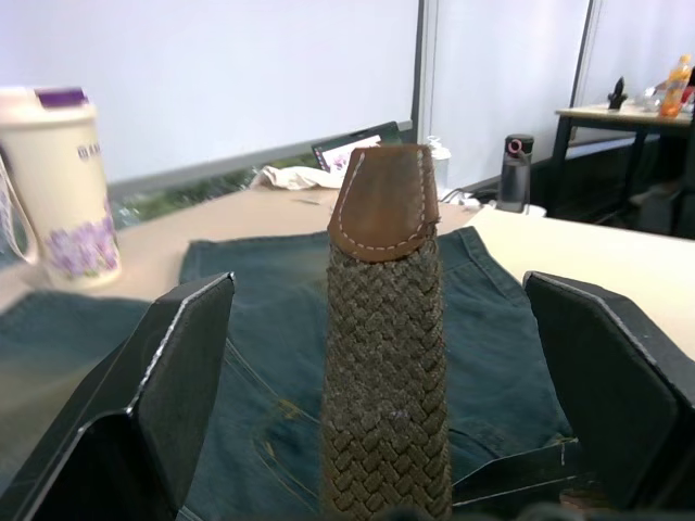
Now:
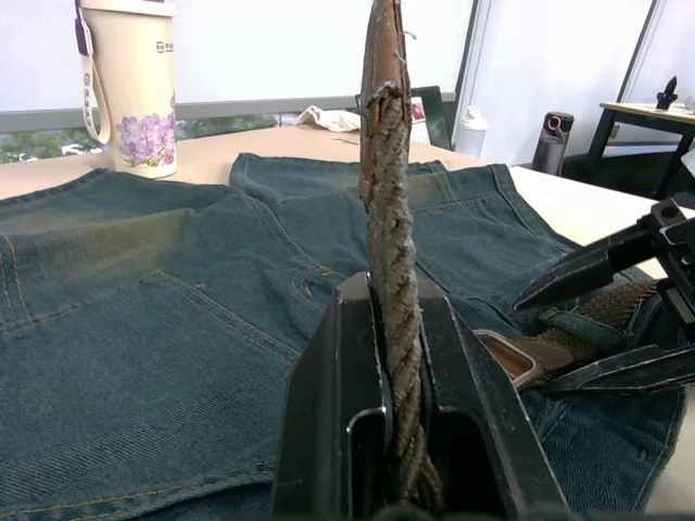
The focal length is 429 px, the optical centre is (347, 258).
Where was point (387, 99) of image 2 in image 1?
moved
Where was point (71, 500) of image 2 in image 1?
out of view
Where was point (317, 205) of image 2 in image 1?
[275, 311]
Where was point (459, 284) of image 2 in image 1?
hidden
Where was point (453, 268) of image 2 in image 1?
hidden
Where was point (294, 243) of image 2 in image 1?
[251, 372]
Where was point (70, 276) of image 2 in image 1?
out of view
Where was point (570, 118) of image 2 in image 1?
[530, 140]
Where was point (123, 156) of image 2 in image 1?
[57, 272]
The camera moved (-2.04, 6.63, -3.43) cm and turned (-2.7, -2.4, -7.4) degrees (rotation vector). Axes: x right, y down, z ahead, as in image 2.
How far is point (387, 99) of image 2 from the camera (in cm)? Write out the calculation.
Match in image 1: it moved, so can't triangulate
Depth ≈ 7.1 cm
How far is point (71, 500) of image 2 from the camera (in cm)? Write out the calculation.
Match in image 1: out of view, so can't triangulate
Depth ≈ 14.5 cm
